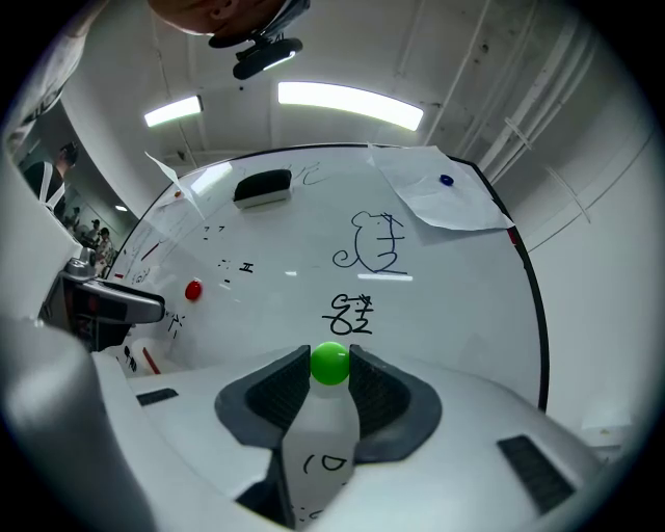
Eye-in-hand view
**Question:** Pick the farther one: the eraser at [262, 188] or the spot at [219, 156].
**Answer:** the spot at [219, 156]

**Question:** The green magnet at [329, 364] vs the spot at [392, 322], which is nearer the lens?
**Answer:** the green magnet at [329, 364]

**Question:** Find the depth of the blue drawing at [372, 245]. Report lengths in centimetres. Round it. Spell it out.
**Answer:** nineteen centimetres

